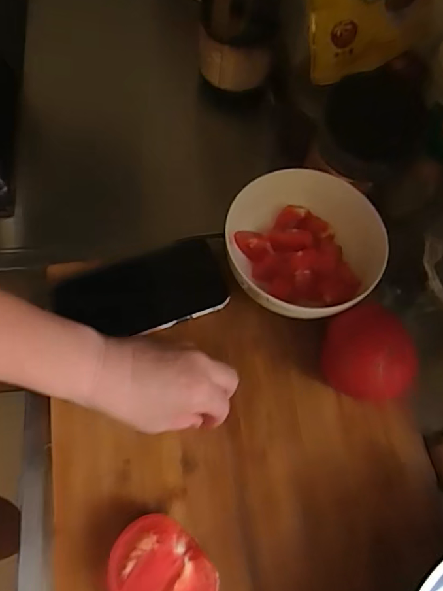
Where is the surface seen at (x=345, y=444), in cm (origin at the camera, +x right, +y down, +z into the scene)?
(11.2, 13.5, 42.2)

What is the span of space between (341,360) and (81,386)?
0.216 metres

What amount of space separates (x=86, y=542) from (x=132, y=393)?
15.0cm

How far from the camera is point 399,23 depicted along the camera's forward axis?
0.474 meters

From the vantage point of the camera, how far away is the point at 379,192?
0.505 m

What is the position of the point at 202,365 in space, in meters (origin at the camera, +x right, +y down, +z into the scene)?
(-0.015, 0.053, 0.352)

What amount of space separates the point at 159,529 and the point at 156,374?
120 mm

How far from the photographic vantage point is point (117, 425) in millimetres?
409

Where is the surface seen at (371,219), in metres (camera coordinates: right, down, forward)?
(0.146, -0.073, 0.452)

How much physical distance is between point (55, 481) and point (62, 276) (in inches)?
7.47

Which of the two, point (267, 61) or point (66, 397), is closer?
point (66, 397)

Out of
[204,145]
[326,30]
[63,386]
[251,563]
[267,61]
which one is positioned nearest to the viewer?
[63,386]

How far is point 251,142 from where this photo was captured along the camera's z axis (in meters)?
0.650

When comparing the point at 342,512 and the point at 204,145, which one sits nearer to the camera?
the point at 342,512

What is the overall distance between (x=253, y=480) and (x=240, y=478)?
12 mm

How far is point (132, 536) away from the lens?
1.157 ft

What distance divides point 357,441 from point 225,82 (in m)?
0.433

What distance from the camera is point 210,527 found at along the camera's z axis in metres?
0.394

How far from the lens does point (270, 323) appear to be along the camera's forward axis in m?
0.453

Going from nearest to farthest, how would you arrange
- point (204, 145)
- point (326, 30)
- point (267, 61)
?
point (326, 30), point (267, 61), point (204, 145)

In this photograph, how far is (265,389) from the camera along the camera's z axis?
0.436 metres

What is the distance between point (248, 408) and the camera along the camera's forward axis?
43.0 cm

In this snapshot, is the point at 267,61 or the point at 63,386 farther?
the point at 267,61
